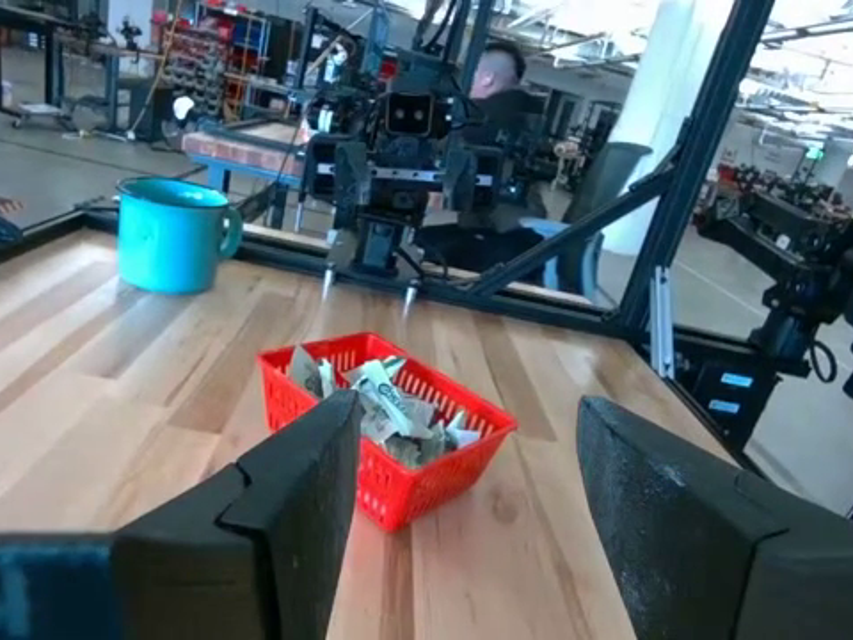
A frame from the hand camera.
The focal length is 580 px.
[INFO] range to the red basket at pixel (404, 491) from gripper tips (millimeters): 229
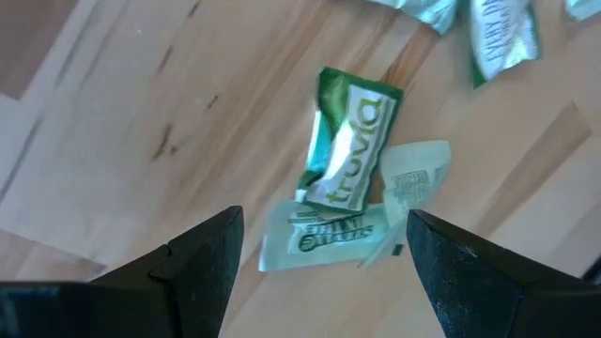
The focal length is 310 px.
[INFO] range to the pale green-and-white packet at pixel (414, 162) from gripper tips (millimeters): 50
